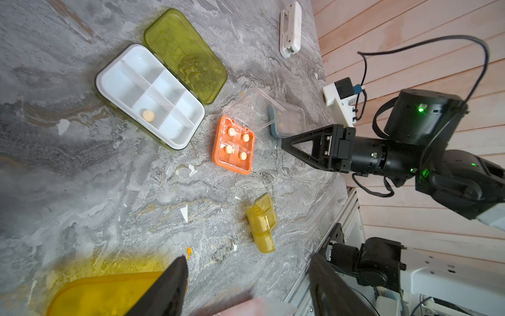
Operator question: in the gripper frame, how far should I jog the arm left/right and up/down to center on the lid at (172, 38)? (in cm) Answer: To line the gripper up with the lid at (172, 38) in its own frame, it should move 9.2 centimetres to the left and 11.6 centimetres up.
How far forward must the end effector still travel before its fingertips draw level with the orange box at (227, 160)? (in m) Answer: 0.154 metres.
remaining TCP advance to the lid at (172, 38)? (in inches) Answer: 7.6 inches in the pointing direction.
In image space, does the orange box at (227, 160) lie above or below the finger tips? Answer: In the picture, the orange box at (227, 160) is above the finger tips.
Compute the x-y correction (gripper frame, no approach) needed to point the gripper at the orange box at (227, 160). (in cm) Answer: It's 2.9 centimetres to the left and 2.0 centimetres down.
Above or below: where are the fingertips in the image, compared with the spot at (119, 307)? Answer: The fingertips appear above the spot at (119, 307) in the image.
